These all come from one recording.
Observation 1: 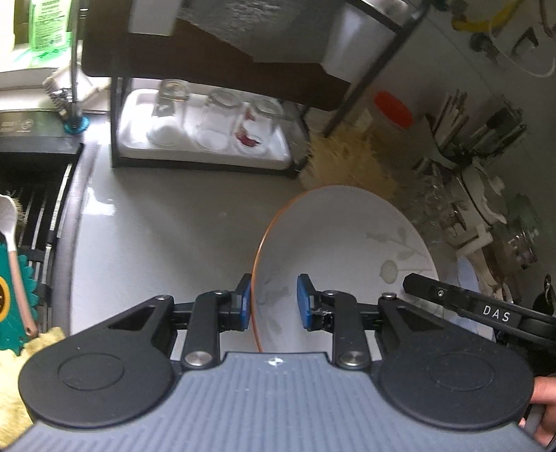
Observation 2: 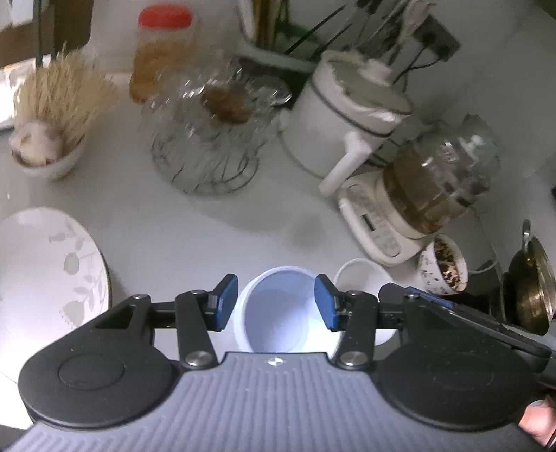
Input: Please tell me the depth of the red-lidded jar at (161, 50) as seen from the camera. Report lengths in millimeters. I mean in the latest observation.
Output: 328 millimeters
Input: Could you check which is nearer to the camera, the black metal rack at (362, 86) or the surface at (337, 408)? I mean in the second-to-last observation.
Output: the surface at (337, 408)
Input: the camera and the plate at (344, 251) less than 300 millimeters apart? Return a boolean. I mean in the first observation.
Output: true
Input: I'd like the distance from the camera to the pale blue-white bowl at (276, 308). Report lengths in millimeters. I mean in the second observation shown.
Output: 299 millimeters
